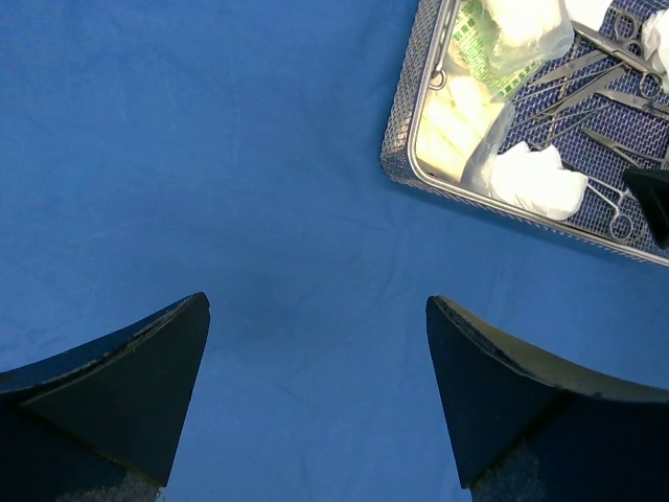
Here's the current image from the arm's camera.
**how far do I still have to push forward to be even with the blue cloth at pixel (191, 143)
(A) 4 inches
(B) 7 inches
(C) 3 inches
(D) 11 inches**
B

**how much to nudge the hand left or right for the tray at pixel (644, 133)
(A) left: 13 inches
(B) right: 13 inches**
B

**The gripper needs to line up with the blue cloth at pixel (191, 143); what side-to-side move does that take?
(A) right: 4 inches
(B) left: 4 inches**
B

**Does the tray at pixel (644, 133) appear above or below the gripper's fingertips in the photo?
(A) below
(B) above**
B

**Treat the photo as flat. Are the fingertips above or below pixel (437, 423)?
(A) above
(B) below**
A

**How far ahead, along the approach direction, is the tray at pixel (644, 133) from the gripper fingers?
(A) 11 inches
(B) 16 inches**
A

